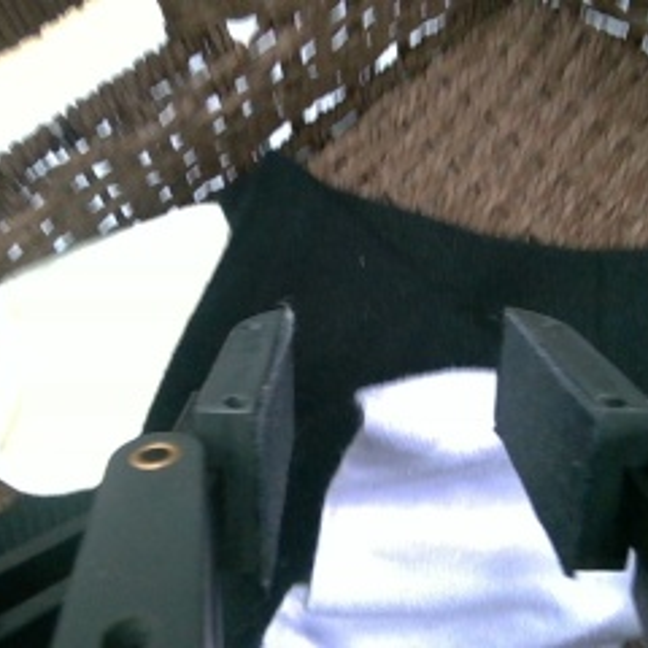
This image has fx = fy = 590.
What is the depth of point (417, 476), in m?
0.138
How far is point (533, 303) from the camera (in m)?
0.168
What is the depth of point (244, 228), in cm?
15.2
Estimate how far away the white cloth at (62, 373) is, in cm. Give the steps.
Actual size ≈ 8.0 cm
Edges: (13, 483), (127, 230)
Size in pixels = √((127 - 13)² + (483 - 230)²) = 277 px
Distance = focal length · actual size / size in pixels = 590 · 8.0 / 277 = 17.0 cm
